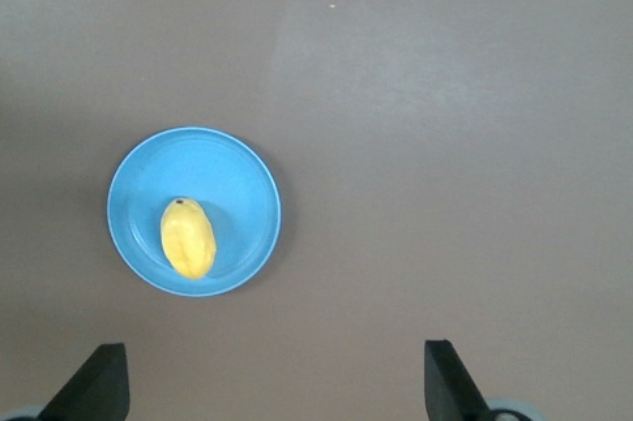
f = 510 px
From the wrist camera view, is the plate at [200, 164] on the gripper's left side? Reply YES or NO.
YES
State the up/down offset of the plate at [200, 164] from the gripper's pointing line in the end effector's frame.
14 mm up
Along the approach direction, how far is the plate at [200, 164] past the fingertips?
427 mm
